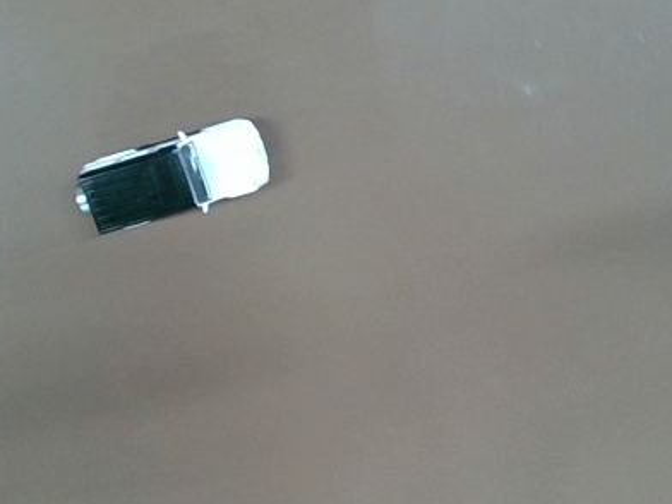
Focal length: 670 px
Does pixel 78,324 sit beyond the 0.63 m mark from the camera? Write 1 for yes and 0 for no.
0
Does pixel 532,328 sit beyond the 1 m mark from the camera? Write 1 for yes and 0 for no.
0
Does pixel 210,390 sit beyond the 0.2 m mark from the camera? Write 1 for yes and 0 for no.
1
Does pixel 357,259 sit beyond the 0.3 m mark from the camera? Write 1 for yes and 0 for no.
1
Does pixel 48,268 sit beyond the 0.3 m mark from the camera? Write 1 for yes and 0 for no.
1
